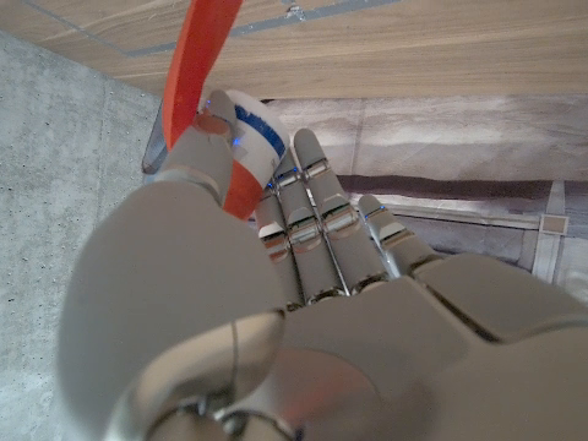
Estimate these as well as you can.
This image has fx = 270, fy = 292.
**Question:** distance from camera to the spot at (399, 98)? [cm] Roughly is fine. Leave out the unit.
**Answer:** 54

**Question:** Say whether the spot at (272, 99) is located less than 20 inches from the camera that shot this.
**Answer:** no

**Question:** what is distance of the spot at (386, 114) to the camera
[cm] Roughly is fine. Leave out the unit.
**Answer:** 55

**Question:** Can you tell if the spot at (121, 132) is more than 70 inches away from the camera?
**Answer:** no

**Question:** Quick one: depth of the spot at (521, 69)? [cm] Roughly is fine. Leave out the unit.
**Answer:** 39

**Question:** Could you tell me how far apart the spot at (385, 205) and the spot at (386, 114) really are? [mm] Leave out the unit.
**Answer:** 164

